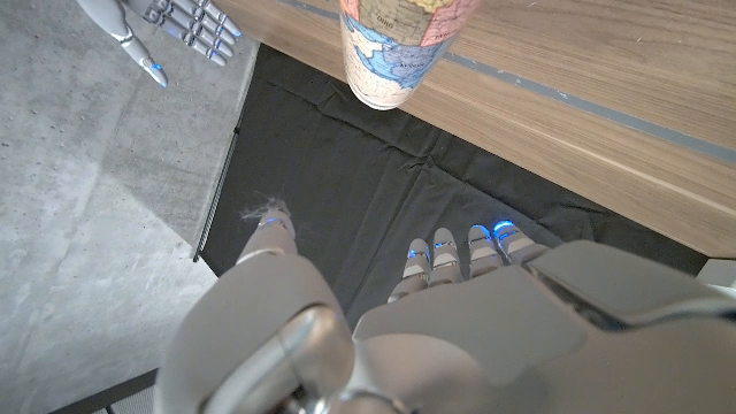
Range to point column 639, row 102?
242 mm
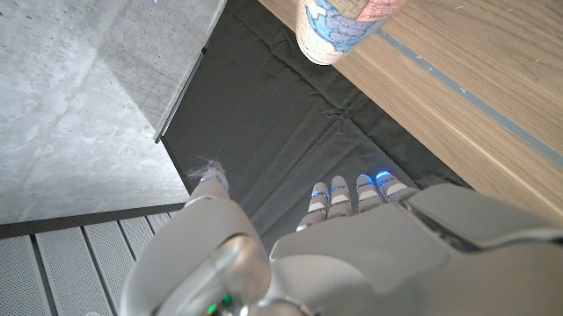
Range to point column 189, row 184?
1057 mm
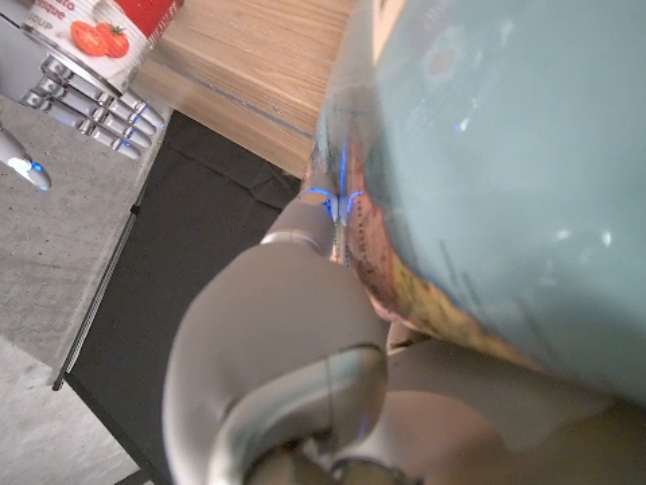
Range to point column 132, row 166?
999 mm
